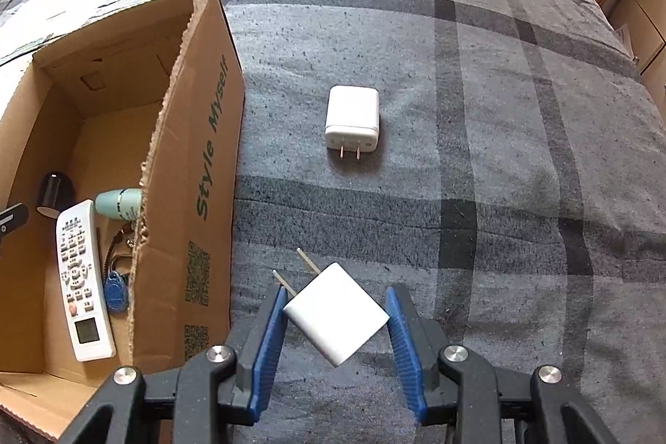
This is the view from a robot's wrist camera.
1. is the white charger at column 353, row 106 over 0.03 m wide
yep
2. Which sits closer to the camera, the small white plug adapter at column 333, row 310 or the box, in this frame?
the small white plug adapter
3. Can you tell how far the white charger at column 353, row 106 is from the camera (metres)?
0.254 m
